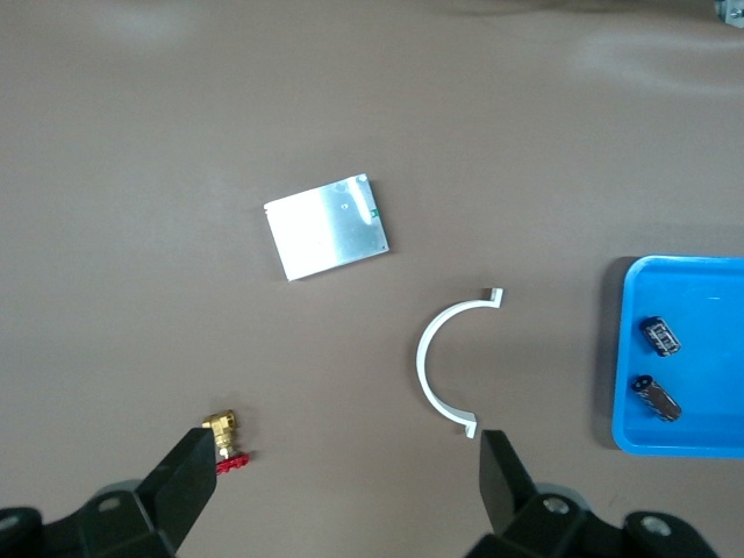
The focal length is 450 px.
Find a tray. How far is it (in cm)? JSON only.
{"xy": [698, 360], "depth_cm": 60.9}
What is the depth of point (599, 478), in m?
0.62
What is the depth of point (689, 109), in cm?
58.7
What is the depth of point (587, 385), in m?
0.61
